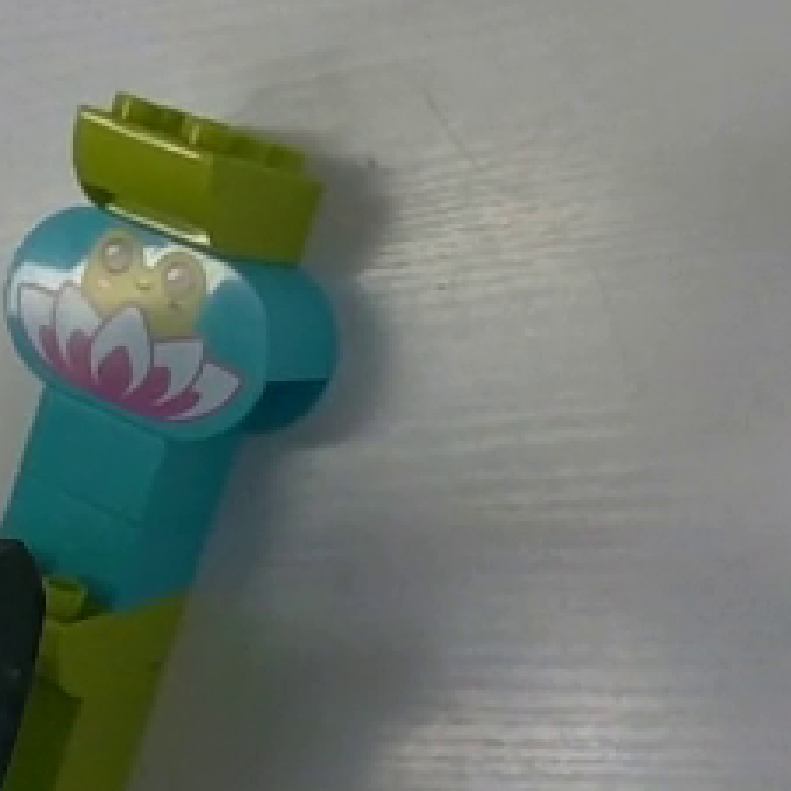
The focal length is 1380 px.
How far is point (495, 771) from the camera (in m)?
0.285
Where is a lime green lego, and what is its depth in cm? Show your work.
Position in the image: (201, 180)
Edges: (74, 135), (311, 222)
Apparent size = √((311 − 74)² + (222 − 135)²) = 252 px
Real size ≈ 5.0 cm
Depth = focal length × real size ÷ apparent size = 1380 × 5.0 ÷ 252 = 27.4 cm
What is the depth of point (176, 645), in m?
0.308
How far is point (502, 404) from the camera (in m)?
0.281
